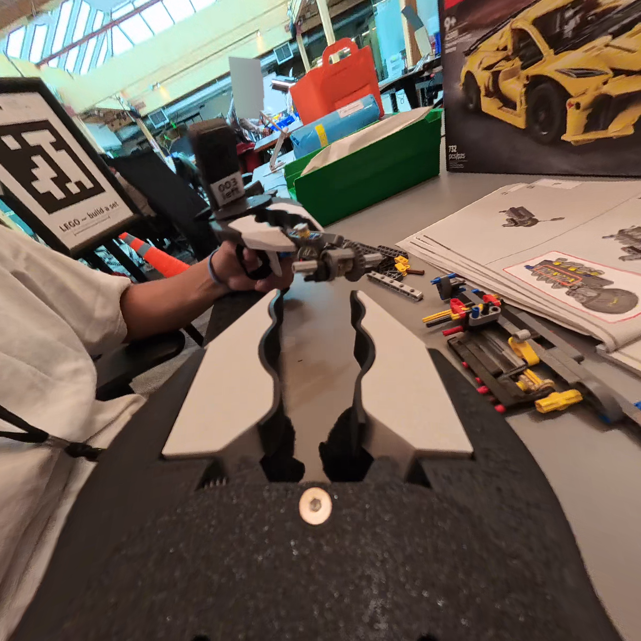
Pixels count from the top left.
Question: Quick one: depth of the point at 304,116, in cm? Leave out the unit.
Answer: 141.9

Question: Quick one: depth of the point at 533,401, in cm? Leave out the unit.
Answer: 17.4

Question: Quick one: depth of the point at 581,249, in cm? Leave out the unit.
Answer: 24.5

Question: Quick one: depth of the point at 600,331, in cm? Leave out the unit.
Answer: 17.9

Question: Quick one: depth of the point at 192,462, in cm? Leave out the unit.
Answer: 6.1

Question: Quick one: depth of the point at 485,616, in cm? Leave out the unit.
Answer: 3.8

